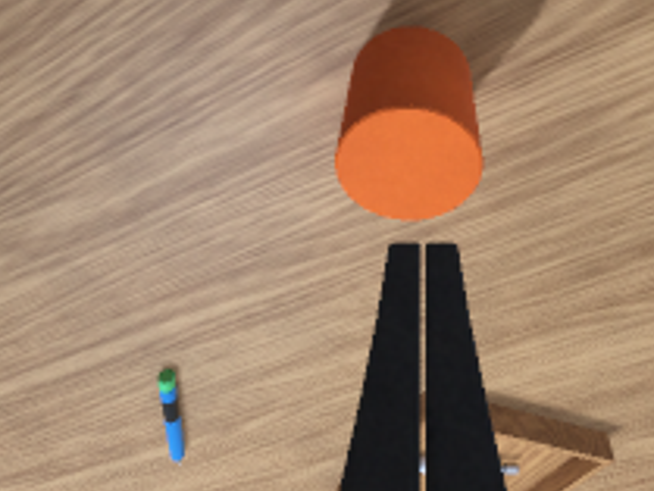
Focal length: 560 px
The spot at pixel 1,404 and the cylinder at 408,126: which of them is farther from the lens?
spot at pixel 1,404

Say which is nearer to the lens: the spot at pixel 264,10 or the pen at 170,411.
spot at pixel 264,10

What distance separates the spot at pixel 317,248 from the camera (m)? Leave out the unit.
0.262

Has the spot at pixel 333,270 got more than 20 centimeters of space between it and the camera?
Yes

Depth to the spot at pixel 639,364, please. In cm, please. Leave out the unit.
30.1

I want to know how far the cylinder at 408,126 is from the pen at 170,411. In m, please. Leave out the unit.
0.273

